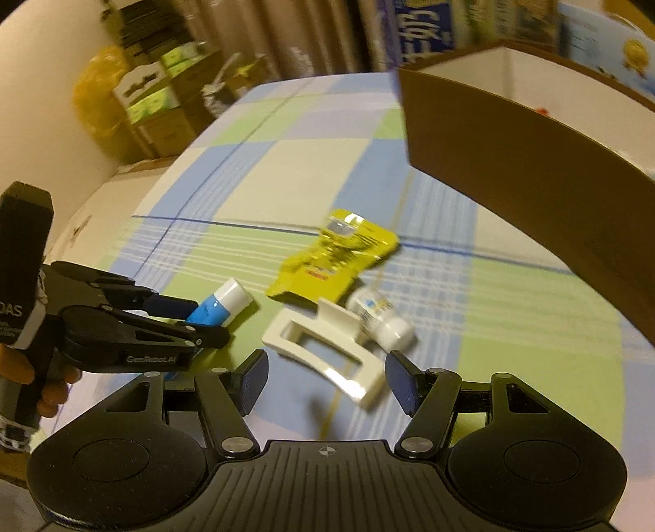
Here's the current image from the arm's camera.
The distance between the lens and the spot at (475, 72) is 28.6 centimetres.
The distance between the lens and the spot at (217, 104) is 99.6 centimetres.
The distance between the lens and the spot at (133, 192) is 110.8 centimetres.
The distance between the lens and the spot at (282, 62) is 137.6 centimetres.
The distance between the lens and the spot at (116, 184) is 124.1 centimetres.
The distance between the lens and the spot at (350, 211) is 30.2 centimetres.
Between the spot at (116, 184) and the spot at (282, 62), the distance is 110.6 centimetres.
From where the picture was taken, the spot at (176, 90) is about 89.6 centimetres away.
